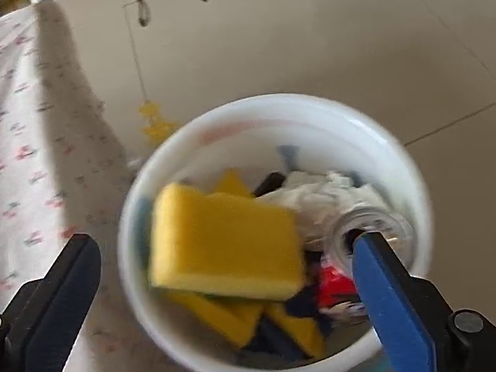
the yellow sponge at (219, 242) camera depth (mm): 225
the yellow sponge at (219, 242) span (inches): 3.5
